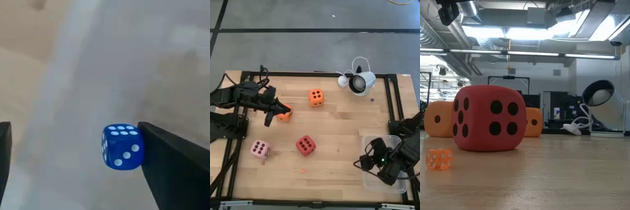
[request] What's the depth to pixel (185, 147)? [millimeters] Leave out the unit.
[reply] 89
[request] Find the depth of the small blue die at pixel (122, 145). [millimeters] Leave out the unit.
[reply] 104
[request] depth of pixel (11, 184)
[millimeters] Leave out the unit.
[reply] 279
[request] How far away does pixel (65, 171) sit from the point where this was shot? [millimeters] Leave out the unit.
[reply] 261
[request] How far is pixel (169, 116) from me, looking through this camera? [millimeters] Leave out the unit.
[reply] 232
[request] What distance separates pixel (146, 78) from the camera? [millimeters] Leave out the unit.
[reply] 232
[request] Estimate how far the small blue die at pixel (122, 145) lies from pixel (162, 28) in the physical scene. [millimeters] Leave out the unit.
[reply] 148
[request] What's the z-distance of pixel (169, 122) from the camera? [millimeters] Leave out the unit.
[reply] 233
